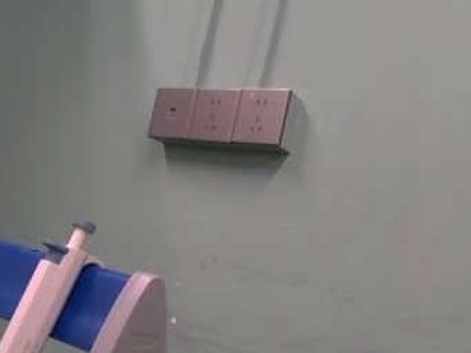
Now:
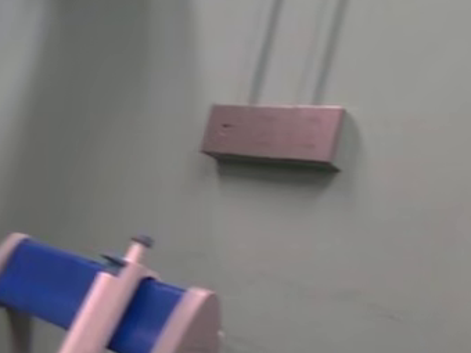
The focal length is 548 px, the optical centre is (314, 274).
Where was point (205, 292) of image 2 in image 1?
[151, 277]
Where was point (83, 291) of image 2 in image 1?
[25, 280]
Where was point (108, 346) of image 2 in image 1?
[52, 335]
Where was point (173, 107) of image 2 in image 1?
[118, 91]
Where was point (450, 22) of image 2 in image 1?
[395, 3]
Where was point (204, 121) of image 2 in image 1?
[150, 104]
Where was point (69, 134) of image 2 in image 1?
[10, 120]
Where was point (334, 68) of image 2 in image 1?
[281, 50]
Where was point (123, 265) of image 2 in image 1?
[65, 252]
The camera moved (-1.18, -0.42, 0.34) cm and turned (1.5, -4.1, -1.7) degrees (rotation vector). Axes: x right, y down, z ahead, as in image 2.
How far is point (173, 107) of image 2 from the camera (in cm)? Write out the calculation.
In image 1: (118, 91)
Lens distortion: small
With the camera's turn undone = (118, 91) rotated by (-1.5, 4.1, 1.7) degrees = (168, 106)
Shift in x = 168 - 173 = -5 px, too small to triangulate
Estimated depth ≈ 104.0 cm
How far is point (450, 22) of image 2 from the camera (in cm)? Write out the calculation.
In image 1: (395, 3)
Lens distortion: small
With the camera's turn undone = (395, 3) rotated by (-1.5, 4.1, 1.7) degrees = (442, 20)
Shift in x = 442 - 450 = -8 px, too small to triangulate
Estimated depth ≈ 77.8 cm
